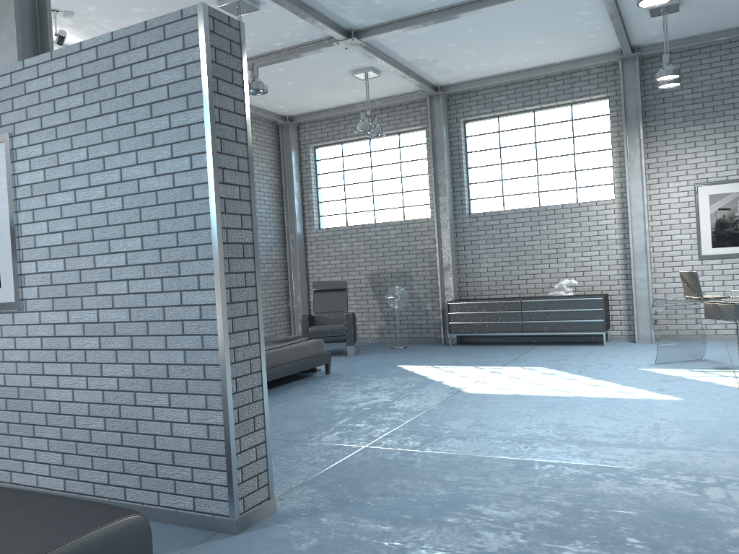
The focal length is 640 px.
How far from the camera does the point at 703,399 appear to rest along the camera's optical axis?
5.18 meters

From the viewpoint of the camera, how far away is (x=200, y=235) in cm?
305

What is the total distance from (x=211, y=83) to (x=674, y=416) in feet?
12.9

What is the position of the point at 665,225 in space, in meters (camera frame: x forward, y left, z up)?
(8.75, -4.05, 0.71)

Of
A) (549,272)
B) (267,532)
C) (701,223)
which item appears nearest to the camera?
(267,532)

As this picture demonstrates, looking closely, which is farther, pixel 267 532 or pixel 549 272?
pixel 549 272

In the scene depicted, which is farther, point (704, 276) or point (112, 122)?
point (704, 276)

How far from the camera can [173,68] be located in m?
3.09

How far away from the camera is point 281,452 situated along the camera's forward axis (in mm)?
4368

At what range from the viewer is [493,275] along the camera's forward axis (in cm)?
987

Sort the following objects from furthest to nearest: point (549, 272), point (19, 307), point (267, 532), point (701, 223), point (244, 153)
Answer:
point (549, 272)
point (701, 223)
point (19, 307)
point (244, 153)
point (267, 532)

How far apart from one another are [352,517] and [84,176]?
225cm

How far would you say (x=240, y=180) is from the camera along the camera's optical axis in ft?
10.4

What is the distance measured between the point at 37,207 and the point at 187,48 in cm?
133

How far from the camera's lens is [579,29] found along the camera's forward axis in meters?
7.82

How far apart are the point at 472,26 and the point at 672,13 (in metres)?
2.27

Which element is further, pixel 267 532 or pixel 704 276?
pixel 704 276

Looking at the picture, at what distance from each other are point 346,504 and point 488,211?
734 centimetres

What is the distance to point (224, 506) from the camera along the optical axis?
304cm

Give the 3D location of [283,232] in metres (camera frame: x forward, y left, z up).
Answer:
(11.34, 1.52, 0.79)

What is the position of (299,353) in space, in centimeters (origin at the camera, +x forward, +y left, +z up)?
(718, 79, -86)

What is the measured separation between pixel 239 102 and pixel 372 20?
4485 mm

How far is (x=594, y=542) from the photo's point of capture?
8.83 feet
